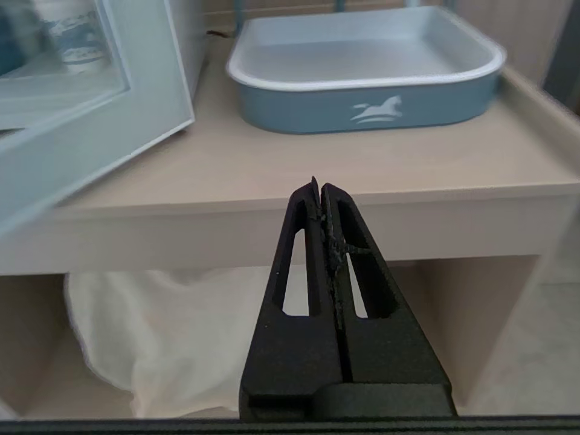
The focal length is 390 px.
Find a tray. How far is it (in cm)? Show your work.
Pixel: (370, 90)
Endpoints: (232, 78), (505, 60)
Span in pixels = √((505 - 232)² + (78 - 60)²) = 274 px
Physical span ≈ 31.3 cm
Depth = focal length × physical span / span in pixels = 390 × 31.3 / 274 = 44.6 cm
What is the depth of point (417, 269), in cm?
90.2
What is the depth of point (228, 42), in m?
0.746
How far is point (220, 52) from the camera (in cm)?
70.5
